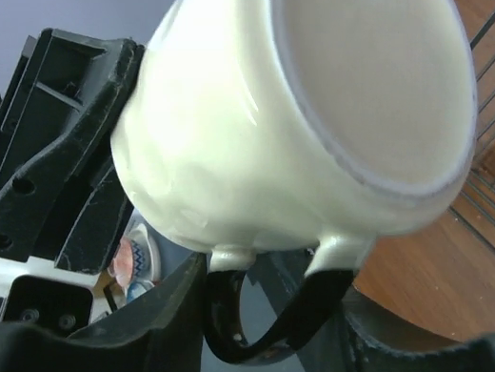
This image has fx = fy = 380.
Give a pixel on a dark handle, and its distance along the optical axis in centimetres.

256,352, 10.2 centimeters

